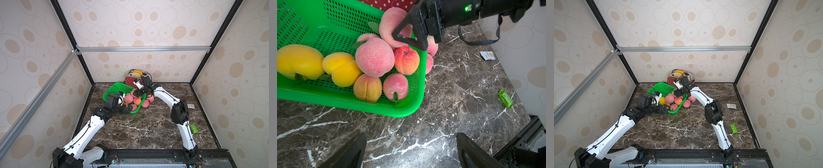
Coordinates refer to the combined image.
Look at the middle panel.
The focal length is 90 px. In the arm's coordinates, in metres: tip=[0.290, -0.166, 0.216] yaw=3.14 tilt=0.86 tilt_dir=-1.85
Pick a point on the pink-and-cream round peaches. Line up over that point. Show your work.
Pink-and-cream round peaches: at (374, 58)
Going straight down, the gripper lands at: (389, 126)
Error right in the image: about -0.050 m
Error up in the image: about 0.125 m
Image right, in the arm's axes = (cos(yaw), sin(yaw)) = (cos(3.14), sin(3.14)) = (-1.000, 0.002)
Image up, in the arm's axes = (-sin(yaw), cos(yaw)) = (-0.002, -1.000)
Move = error right * image right + error up * image up = -0.050 * (-1.000, 0.002) + 0.125 * (-0.002, -1.000) = (0.050, -0.125) m
Goal = tip + move = (0.290, -0.166) + (0.050, -0.125) = (0.340, -0.291) m
Distance to move = sqrt(0.050^2 + (-0.125)^2) = 0.135 m
Lined up before moving (within 0.02 m)? 0.135 >= 0.02, so no
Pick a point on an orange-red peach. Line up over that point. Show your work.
Orange-red peach: at (406, 61)
Going straight down, the gripper lands at: (389, 126)
Error right in the image: about 0.023 m
Error up in the image: about 0.147 m
Image right, in the arm's axes = (cos(yaw), sin(yaw)) = (cos(3.14), sin(3.14)) = (-1.000, 0.002)
Image up, in the arm's axes = (-sin(yaw), cos(yaw)) = (-0.002, -1.000)
Move = error right * image right + error up * image up = 0.023 * (-1.000, 0.002) + 0.147 * (-0.002, -1.000) = (-0.023, -0.147) m
Goal = tip + move = (0.290, -0.166) + (-0.023, -0.147) = (0.267, -0.313) m
Distance to move = sqrt((-0.023)^2 + (-0.147)^2) = 0.149 m
Lined up before moving (within 0.02 m)? 0.149 >= 0.02, so no
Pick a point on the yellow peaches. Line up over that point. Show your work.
Yellow peaches: at (342, 68)
Going straight down, the gripper lands at: (389, 126)
Error right in the image: about -0.122 m
Error up in the image: about 0.122 m
Image right, in the arm's axes = (cos(yaw), sin(yaw)) = (cos(3.14), sin(3.14)) = (-1.000, 0.002)
Image up, in the arm's axes = (-sin(yaw), cos(yaw)) = (-0.002, -1.000)
Move = error right * image right + error up * image up = -0.122 * (-1.000, 0.002) + 0.122 * (-0.002, -1.000) = (0.122, -0.122) m
Goal = tip + move = (0.290, -0.166) + (0.122, -0.122) = (0.412, -0.288) m
Distance to move = sqrt(0.122^2 + (-0.122)^2) = 0.173 m
Lined up before moving (within 0.02 m)? 0.173 >= 0.02, so no
